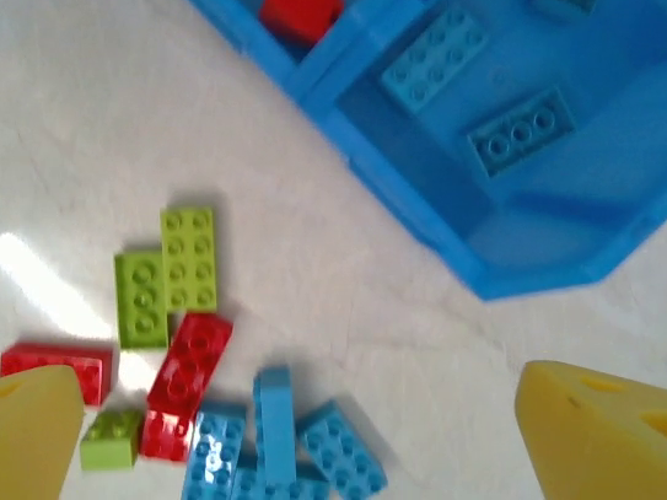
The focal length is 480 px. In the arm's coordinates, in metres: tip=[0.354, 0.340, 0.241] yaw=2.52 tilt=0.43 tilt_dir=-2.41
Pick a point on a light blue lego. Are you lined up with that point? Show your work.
Light blue lego: at (219, 425)
Spot straight below the gripper: (261, 248)
Gap right in the image ≈ -0.029 m
Gap up in the image ≈ -0.113 m
Image right, in the arm's axes = (cos(yaw), sin(yaw)) = (cos(2.52), sin(2.52)) = (-0.813, 0.582)
Image up, in the arm's axes = (-sin(yaw), cos(yaw)) = (-0.582, -0.813)
Move = gap right * image right + gap up * image up = -0.029 * (-0.813, 0.582) + (-0.113) * (-0.582, -0.813) = (0.089, 0.075) m
Goal = tip + move = (0.354, 0.340) + (0.089, 0.075) = (0.443, 0.415) m
Distance to move = sqrt(0.089^2 + 0.075^2) = 0.116 m
Lined up (within 0.02 m)? 0.116 >= 0.02, so no
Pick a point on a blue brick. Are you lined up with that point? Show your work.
Blue brick: at (328, 437)
Spot straight below the gripper: (261, 248)
Gap right in the image ≈ 0.041 m
Gap up in the image ≈ -0.124 m
Image right, in the arm's axes = (cos(yaw), sin(yaw)) = (cos(2.52), sin(2.52)) = (-0.813, 0.582)
Image up, in the arm's axes = (-sin(yaw), cos(yaw)) = (-0.582, -0.813)
Move = gap right * image right + gap up * image up = 0.041 * (-0.813, 0.582) + (-0.124) * (-0.582, -0.813) = (0.039, 0.125) m
Goal = tip + move = (0.354, 0.340) + (0.039, 0.125) = (0.393, 0.465) m
Distance to move = sqrt(0.039^2 + 0.125^2) = 0.131 m
Lined up (within 0.02 m)? 0.131 >= 0.02, so no
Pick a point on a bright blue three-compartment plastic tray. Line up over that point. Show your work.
Bright blue three-compartment plastic tray: at (528, 156)
Spot straight below the gripper: (261, 248)
Gap right in the image ≈ 0.163 m
Gap up in the image ≈ 0.057 m
Image right, in the arm's axes = (cos(yaw), sin(yaw)) = (cos(2.52), sin(2.52)) = (-0.813, 0.582)
Image up, in the arm's axes = (-sin(yaw), cos(yaw)) = (-0.582, -0.813)
Move = gap right * image right + gap up * image up = 0.163 * (-0.813, 0.582) + 0.057 * (-0.582, -0.813) = (-0.166, 0.049) m
Goal = tip + move = (0.354, 0.340) + (-0.166, 0.049) = (0.188, 0.389) m
Distance to move = sqrt((-0.166)^2 + 0.049^2) = 0.173 m
Lined up before moving (within 0.02 m)? 0.173 >= 0.02, so no
